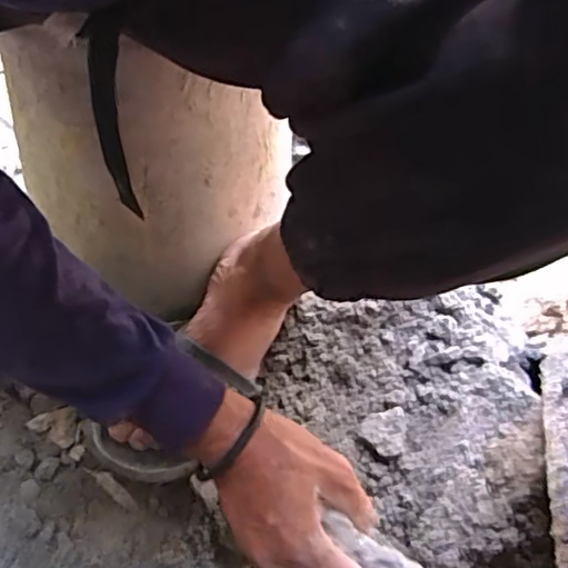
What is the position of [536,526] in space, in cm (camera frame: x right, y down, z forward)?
(16.3, 15.9, 41.9)

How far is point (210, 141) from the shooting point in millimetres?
535

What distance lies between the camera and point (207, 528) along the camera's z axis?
19.82 inches

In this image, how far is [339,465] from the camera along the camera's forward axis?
1.328 ft

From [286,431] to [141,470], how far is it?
17.3 centimetres

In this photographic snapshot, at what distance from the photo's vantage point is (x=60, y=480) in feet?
1.736

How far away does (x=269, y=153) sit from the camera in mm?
594

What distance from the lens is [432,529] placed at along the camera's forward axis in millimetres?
456

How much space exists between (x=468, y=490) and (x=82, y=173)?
39.7 centimetres

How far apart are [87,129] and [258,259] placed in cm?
17.7

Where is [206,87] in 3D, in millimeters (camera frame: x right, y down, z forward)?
(-63, -155, 504)

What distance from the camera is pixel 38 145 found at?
1.734 feet

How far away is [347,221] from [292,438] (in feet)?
0.565

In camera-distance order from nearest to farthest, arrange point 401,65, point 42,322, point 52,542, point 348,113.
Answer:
point 401,65
point 348,113
point 42,322
point 52,542

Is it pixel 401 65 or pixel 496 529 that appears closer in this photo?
pixel 401 65

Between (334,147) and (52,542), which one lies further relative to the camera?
(52,542)

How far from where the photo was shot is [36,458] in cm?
54.2

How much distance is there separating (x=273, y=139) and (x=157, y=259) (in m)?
0.155

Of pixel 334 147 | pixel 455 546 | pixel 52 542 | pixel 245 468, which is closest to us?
pixel 334 147

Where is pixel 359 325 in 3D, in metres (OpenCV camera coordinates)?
(0.066, 0.038, 0.571)

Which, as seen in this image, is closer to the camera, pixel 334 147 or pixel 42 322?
pixel 334 147

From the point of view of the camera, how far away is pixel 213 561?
19.60 inches

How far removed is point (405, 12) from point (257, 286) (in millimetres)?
348
